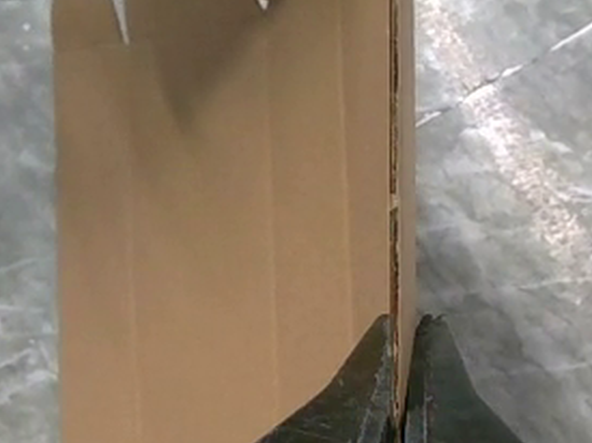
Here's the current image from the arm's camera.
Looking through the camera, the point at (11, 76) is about 445 millimeters away.
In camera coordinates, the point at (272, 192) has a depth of 265 millimeters.
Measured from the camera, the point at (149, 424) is 318 millimeters away.
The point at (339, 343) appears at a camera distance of 229 millimeters.
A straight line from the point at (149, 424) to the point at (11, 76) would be 211 millimeters long.
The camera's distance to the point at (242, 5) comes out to 283 millimeters.
